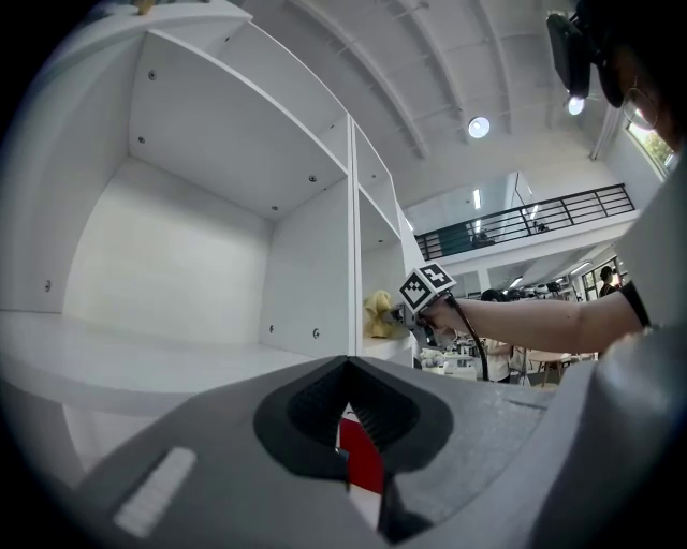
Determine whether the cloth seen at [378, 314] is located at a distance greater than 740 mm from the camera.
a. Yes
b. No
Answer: b. No
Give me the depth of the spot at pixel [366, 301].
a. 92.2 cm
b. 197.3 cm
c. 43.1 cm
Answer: c. 43.1 cm
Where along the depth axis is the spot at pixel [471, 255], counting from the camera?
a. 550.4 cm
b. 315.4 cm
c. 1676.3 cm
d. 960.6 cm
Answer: b. 315.4 cm
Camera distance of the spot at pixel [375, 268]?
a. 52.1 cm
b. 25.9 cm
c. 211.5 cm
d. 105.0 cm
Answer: a. 52.1 cm
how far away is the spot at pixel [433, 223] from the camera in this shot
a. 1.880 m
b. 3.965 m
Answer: b. 3.965 m
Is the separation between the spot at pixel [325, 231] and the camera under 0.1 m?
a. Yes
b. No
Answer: b. No
